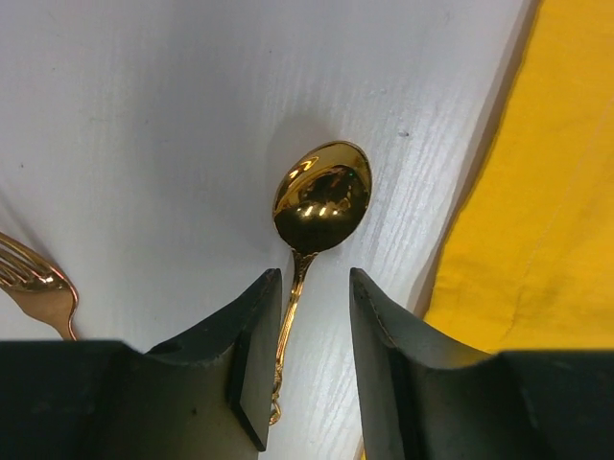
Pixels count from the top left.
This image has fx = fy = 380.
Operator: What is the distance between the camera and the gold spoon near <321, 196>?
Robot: 13 cm
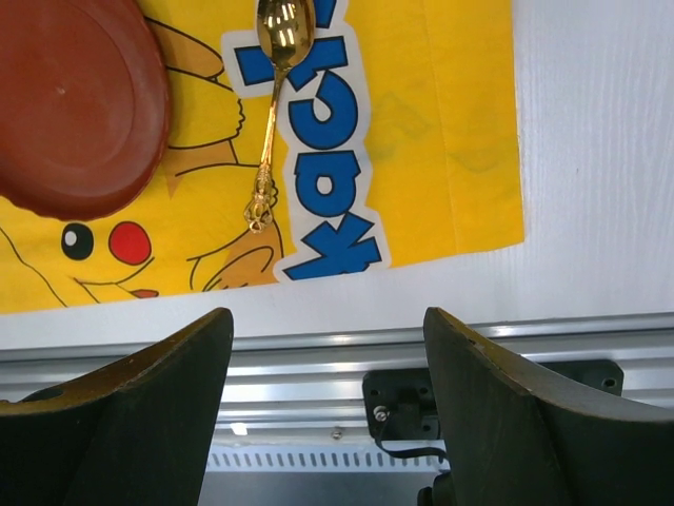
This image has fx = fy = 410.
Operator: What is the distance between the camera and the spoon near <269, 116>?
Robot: 26 cm
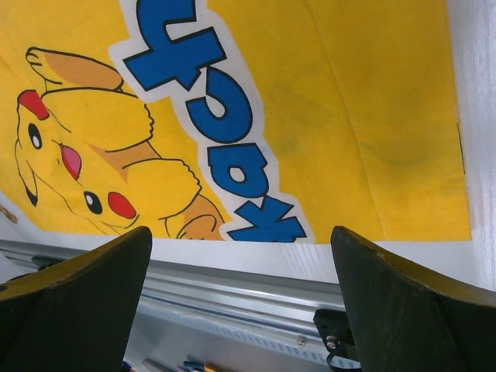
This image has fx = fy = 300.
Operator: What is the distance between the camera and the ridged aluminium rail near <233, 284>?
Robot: 33 cm
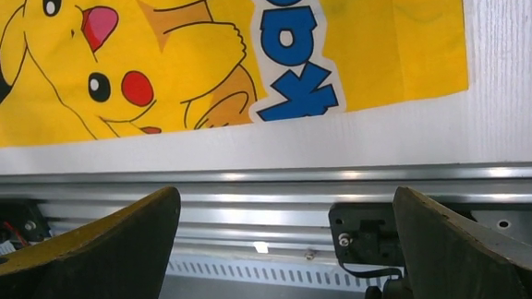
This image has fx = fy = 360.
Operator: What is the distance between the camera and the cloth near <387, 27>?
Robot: 26 cm
